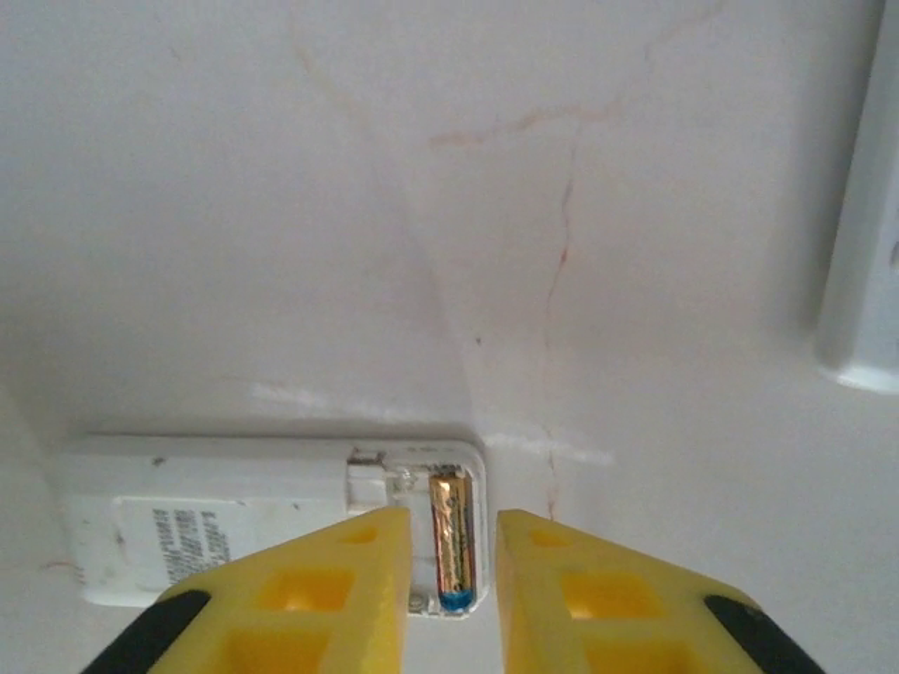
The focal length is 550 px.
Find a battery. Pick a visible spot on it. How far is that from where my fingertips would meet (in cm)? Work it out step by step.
Where the fingertips would meet: at (454, 534), depth ≈ 9.4 cm
Battery: at (450, 552), depth ≈ 15.2 cm
Forward = object depth - fingertip depth = 15.2 - 9.4 = 5.8 cm
Right of the fingertips ≈ 0.0 cm
Down from the fingertips ≈ 2.6 cm
Total distance = √(forward² + right² + down²) = √(5.8² + 0.0² + 2.6²) = 6.4 cm
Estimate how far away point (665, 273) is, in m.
0.138
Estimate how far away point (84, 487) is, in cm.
15.4
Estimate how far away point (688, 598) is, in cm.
6.3
